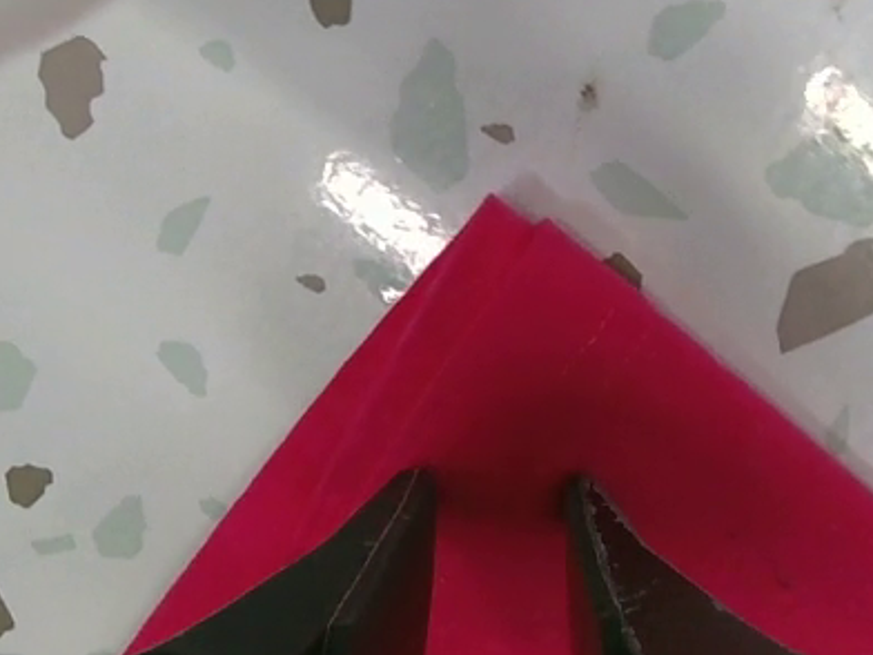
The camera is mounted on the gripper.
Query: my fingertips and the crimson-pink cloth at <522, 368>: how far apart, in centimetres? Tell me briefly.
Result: Right now, the crimson-pink cloth at <522, 368> is 2.2 centimetres from the gripper tips.
